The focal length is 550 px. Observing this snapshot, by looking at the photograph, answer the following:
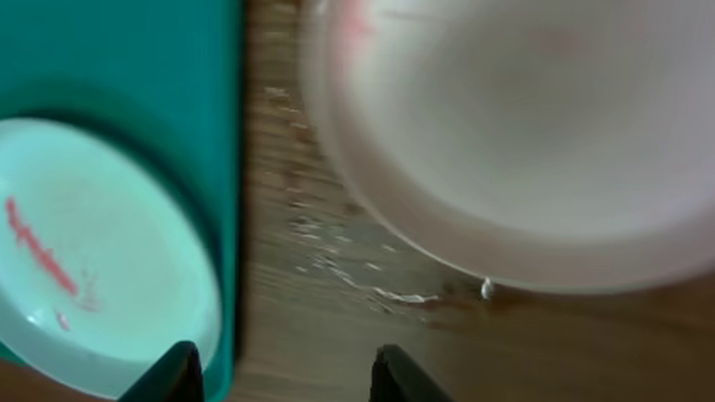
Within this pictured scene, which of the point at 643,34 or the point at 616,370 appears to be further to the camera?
the point at 616,370

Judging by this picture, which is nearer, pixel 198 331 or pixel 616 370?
pixel 616 370

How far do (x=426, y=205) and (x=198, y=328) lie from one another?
160 millimetres

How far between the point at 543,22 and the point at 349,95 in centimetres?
8.1

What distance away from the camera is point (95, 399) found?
0.374 m

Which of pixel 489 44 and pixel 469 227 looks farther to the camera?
pixel 469 227

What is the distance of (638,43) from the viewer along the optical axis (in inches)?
8.36

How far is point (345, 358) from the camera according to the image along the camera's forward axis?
30.9 cm

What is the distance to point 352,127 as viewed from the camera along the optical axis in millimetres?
246

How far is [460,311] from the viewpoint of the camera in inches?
11.02

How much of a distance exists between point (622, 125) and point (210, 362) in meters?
0.249

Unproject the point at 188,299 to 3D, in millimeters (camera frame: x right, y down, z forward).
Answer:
(-98, 57, 310)

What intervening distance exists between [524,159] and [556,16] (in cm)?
5.9

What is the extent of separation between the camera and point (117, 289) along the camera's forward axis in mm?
319

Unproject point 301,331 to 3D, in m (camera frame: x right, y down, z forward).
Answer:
(-0.032, 0.072, 0.307)

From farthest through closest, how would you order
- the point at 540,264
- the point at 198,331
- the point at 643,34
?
1. the point at 198,331
2. the point at 540,264
3. the point at 643,34

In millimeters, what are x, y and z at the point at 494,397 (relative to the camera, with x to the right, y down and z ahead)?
(69, 101, 300)

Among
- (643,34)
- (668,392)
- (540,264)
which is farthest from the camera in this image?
(668,392)

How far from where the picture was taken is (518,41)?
219mm

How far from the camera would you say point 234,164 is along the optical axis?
26.1 cm

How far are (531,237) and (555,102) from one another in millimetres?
57

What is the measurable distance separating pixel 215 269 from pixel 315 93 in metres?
0.114

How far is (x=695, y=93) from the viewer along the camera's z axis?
0.212 metres
